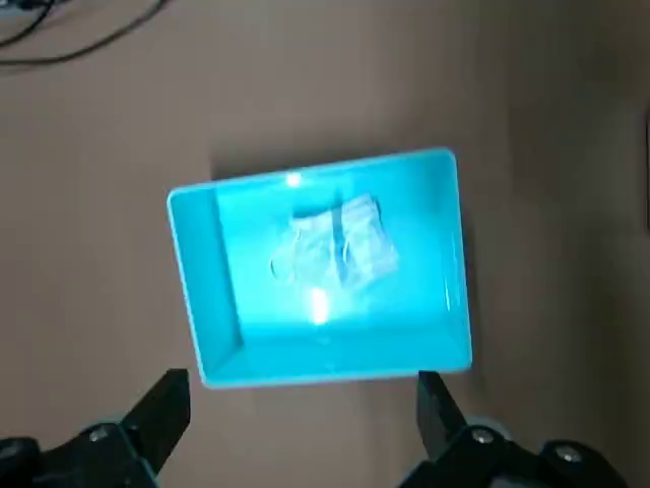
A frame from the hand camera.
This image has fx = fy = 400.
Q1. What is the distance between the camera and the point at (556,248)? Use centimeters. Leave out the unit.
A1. 49.1

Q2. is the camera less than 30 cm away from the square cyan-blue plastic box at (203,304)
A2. no

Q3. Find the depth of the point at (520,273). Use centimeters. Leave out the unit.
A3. 50.1

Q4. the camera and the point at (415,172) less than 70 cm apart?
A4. yes

